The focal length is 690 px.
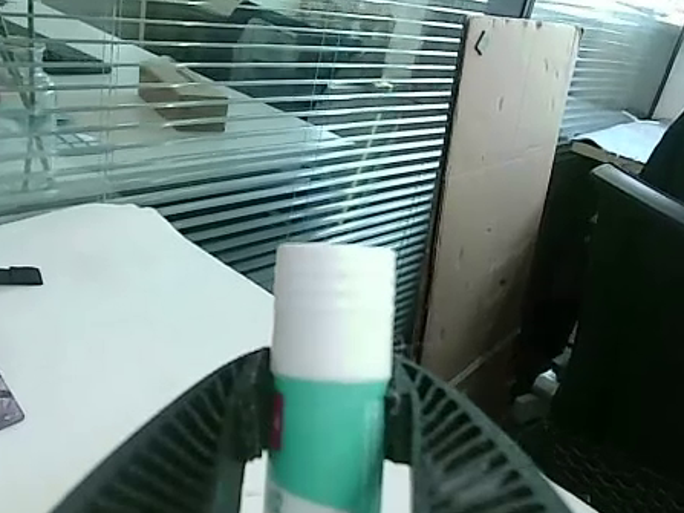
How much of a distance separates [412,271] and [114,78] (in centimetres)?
67.4

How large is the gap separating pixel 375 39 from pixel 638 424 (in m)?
0.616

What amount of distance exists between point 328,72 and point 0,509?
70.6 cm

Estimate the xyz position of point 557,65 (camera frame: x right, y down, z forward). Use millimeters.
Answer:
(393, -348, 1257)

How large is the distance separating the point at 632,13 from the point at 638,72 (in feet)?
0.667

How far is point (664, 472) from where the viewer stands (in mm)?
690

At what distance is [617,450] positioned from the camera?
2.376ft

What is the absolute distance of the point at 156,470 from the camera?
10.5cm

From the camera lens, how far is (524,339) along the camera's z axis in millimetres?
1618

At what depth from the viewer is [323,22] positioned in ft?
2.966

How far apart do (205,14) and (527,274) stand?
957mm

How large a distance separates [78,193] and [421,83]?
0.578 meters

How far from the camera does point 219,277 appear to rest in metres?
0.645

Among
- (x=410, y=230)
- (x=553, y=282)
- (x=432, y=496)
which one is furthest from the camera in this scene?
(x=553, y=282)

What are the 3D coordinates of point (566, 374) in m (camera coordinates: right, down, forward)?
(0.255, 0.134, 0.780)

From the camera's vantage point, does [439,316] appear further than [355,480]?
Yes

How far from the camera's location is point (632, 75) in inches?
64.50

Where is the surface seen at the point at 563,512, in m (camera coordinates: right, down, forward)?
(0.031, 0.036, 0.096)

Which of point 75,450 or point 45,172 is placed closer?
point 75,450

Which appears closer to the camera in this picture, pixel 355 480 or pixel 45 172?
pixel 355 480

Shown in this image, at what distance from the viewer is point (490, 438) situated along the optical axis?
0.113m

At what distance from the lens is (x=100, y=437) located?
0.445m

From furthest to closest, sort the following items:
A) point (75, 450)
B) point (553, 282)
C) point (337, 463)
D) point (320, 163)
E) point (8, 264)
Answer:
1. point (553, 282)
2. point (320, 163)
3. point (8, 264)
4. point (75, 450)
5. point (337, 463)
